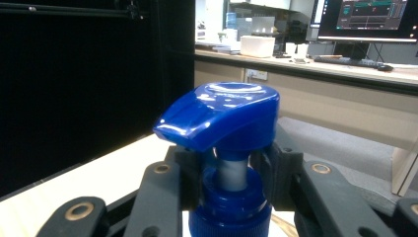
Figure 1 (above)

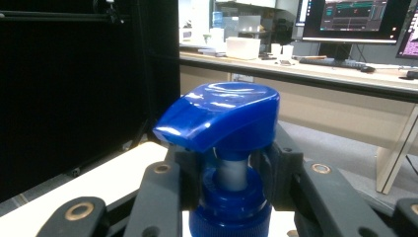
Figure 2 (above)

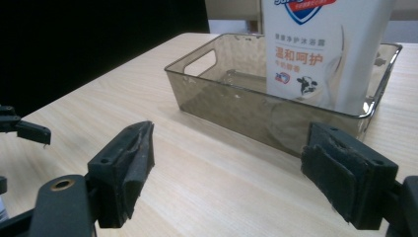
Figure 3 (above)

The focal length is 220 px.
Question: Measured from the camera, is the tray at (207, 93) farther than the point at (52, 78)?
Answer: no

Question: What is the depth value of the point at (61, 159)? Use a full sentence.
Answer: The distance from the camera to the point at (61, 159) is 1.1 feet.

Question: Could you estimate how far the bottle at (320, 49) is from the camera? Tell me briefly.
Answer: The camera depth at the bottle at (320, 49) is 0.5 feet.

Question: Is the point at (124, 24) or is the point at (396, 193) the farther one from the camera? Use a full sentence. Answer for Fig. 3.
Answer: Of the point at (124, 24) and the point at (396, 193), the one with the larger depth is the point at (124, 24).

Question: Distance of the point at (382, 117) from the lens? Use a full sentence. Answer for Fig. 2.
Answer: The distance between the lens and the point at (382, 117) is 4.1 feet.

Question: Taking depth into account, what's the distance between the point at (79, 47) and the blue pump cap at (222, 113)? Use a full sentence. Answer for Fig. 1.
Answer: A straight line from the point at (79, 47) to the blue pump cap at (222, 113) would be 4.7 feet long.

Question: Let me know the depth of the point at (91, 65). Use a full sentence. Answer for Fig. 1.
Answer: The image puts the point at (91, 65) at a depth of 4.2 feet.

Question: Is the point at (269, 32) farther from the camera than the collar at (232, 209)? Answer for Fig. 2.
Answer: yes

